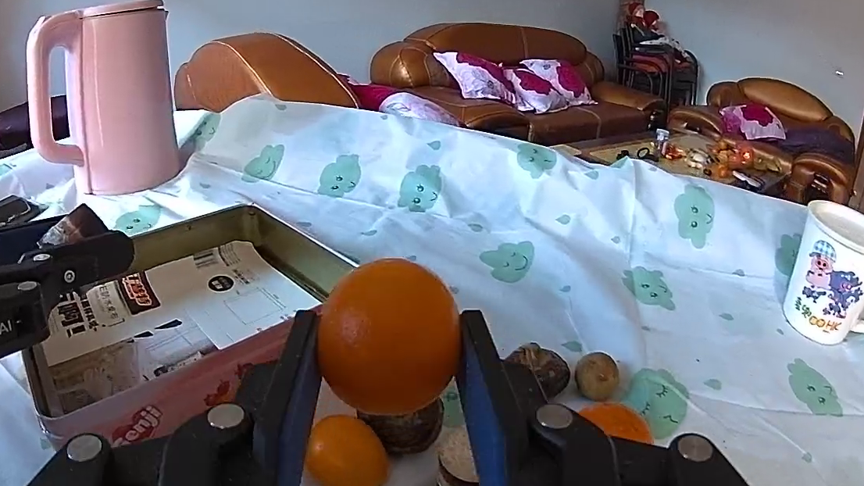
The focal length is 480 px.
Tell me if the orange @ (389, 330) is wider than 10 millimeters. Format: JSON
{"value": true}
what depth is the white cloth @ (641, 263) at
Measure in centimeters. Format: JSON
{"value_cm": 38.7}
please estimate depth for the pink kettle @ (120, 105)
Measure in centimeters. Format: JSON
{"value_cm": 46.6}
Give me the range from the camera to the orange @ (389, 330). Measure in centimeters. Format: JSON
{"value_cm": 10.1}
